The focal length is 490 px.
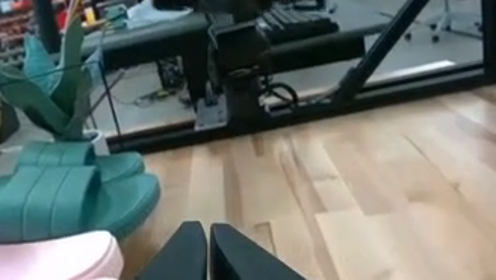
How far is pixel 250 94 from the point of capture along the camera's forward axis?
2.433 ft

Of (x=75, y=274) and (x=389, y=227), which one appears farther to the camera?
(x=389, y=227)

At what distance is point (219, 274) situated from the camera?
0.087 meters

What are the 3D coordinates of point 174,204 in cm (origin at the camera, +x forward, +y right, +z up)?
(55.5, -8.5, -7.5)

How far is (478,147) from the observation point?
57.2 cm

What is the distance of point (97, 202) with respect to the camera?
1.467ft

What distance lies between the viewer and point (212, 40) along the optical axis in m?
0.714

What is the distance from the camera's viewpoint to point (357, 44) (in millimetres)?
977

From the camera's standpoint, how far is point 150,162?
2.237 ft

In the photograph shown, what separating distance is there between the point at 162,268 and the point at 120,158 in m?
0.460

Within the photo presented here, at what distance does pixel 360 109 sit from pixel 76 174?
0.440m

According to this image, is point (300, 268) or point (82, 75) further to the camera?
point (82, 75)

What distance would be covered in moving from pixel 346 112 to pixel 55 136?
0.411 m

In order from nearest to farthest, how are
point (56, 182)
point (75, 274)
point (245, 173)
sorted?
1. point (75, 274)
2. point (56, 182)
3. point (245, 173)

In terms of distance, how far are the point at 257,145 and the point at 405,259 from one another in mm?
295

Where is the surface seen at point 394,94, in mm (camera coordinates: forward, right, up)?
(737, 200, 63)

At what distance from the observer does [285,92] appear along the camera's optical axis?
786 millimetres
